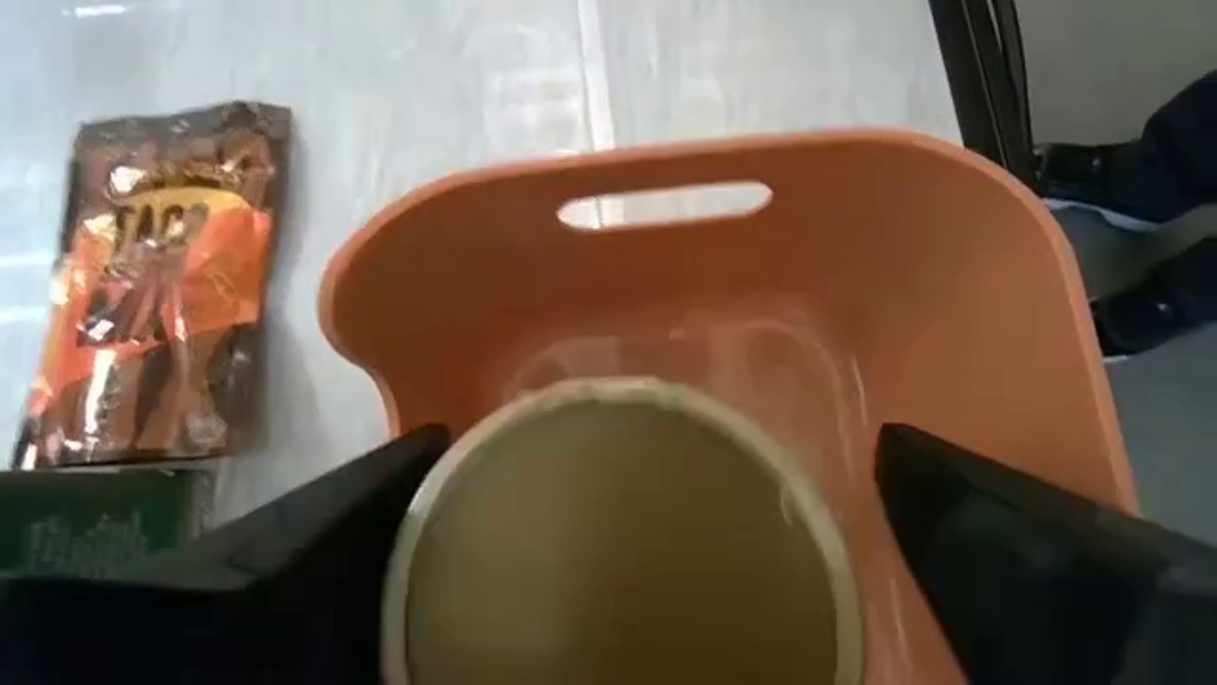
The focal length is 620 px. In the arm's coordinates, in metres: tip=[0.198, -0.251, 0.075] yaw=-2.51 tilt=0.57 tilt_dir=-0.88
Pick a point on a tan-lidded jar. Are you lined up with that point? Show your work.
Tan-lidded jar: pixel (618, 535)
Spot straight below the gripper: (669, 455)
Error right in the image ≈ -0.008 m
Error up in the image ≈ -0.013 m
Image right, in the arm's axes = (cos(yaw), sin(yaw)) = (cos(-2.51), sin(-2.51)) = (-0.807, -0.590)
Image up, in the arm's axes = (-sin(yaw), cos(yaw)) = (0.590, -0.807)
Move = error right × image right + error up × image up = -0.008 × (-0.807, -0.590) + (-0.013) × (0.590, -0.807) = (-0.001, 0.015) m
New position = tip + move = (0.198, -0.251) + (-0.001, 0.015) = (0.197, -0.236) m
Length of the move = √((-0.001)² + 0.015²) = 0.015 m
Lined up (within 0.02 m)? 0.015 < 0.02, so yes
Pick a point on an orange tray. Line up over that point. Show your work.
Orange tray: pixel (913, 248)
Spot straight below the gripper: (669, 455)
Error right in the image ≈ 0.058 m
Error up in the image ≈ 0.048 m
Image right, in the arm's axes = (cos(yaw), sin(yaw)) = (cos(-2.51), sin(-2.51)) = (-0.807, -0.590)
Image up, in the arm's axes = (-sin(yaw), cos(yaw)) = (0.590, -0.807)
Move = error right × image right + error up × image up = 0.058 × (-0.807, -0.590) + 0.048 × (0.590, -0.807) = (-0.018, -0.073) m
New position = tip + move = (0.198, -0.251) + (-0.018, -0.073) = (0.180, -0.324) m
Length of the move = √((-0.018)² + (-0.073)²) = 0.075 m
Lined up before the move (within 0.02 m)? 0.075 ≥ 0.02, so no
